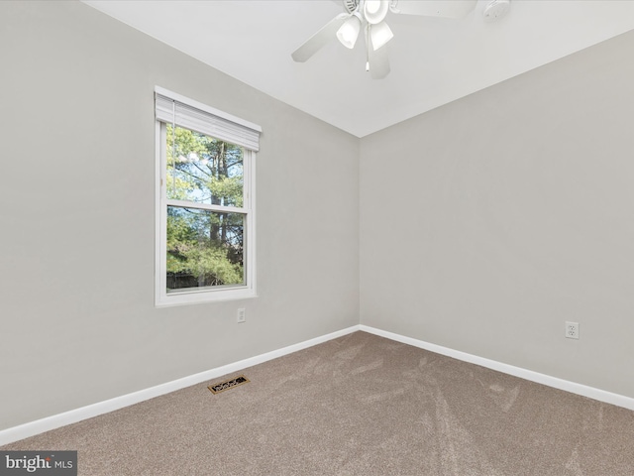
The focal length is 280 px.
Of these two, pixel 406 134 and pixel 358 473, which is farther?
pixel 406 134

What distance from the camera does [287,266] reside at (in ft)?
9.09

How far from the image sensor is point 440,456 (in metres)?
1.38

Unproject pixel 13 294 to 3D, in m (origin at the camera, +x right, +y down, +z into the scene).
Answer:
(-1.62, 0.30, 1.49)

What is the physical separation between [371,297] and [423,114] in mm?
2121

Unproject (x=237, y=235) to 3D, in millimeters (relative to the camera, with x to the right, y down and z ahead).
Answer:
(-723, -22, 2518)

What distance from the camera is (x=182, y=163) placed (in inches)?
86.0

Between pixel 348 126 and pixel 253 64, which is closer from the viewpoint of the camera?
pixel 253 64

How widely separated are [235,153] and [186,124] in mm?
470

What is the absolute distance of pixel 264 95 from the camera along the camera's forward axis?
260 centimetres

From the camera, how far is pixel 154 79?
77.5 inches

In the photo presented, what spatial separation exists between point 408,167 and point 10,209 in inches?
123

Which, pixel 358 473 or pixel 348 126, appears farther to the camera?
pixel 348 126

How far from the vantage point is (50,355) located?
5.16ft

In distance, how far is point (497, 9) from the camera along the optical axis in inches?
69.8

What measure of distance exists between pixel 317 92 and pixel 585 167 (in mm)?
2220

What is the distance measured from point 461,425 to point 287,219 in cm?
206

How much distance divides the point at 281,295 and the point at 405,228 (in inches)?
59.4

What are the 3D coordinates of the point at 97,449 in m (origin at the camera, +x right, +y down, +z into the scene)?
(-1.11, 1.07, 1.41)

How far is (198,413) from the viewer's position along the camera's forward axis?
174 centimetres

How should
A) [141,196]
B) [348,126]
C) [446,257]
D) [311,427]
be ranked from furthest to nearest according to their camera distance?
[348,126], [446,257], [141,196], [311,427]

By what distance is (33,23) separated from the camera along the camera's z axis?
61.0 inches

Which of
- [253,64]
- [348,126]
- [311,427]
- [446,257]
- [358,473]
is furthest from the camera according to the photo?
[348,126]
